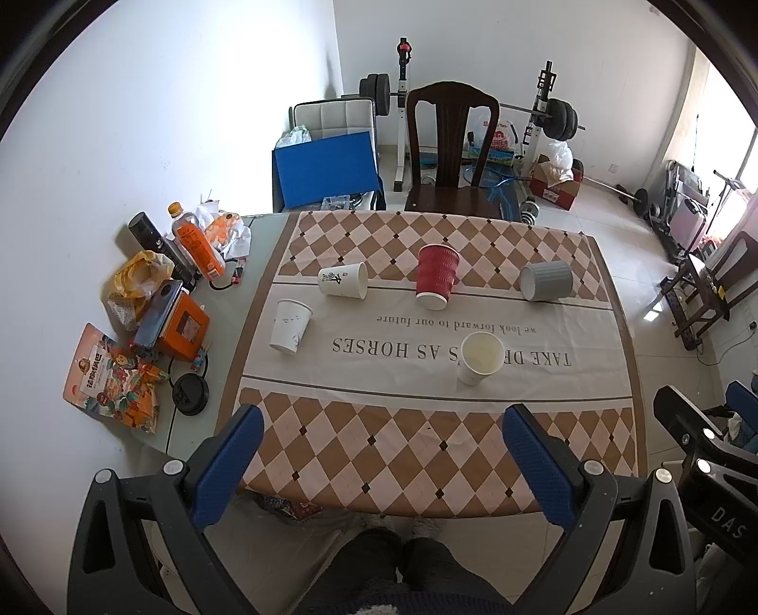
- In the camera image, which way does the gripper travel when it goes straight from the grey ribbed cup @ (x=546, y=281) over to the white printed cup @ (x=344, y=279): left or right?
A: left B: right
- A: left
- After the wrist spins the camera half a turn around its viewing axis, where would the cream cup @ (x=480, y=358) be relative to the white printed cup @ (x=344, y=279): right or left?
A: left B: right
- A: left
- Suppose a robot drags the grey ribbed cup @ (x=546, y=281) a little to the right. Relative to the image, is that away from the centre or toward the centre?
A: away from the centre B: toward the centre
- A: away from the centre
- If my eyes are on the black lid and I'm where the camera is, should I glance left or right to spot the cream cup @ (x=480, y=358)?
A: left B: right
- B: right
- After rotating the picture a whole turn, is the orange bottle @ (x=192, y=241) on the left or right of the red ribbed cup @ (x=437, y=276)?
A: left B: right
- A: left
